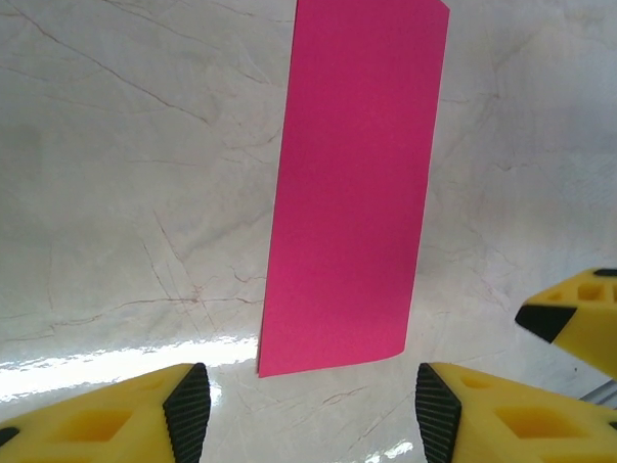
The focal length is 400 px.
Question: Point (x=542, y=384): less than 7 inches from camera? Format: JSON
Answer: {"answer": false}

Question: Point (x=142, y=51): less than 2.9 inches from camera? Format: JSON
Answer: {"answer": false}

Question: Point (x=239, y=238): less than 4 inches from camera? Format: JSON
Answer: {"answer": false}

